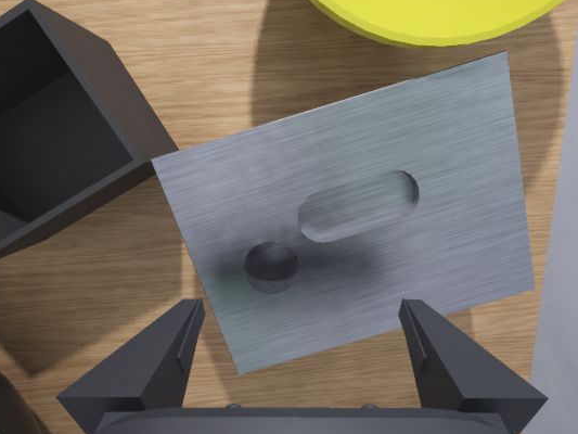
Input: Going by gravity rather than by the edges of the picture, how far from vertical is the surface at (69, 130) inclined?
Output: 90 deg
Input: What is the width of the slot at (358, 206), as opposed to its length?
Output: 1 in
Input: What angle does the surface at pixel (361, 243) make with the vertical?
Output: 90 deg
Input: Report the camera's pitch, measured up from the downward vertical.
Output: 14 deg
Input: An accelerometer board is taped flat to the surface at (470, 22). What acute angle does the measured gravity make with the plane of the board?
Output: 30 deg
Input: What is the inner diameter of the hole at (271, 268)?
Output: 1 in
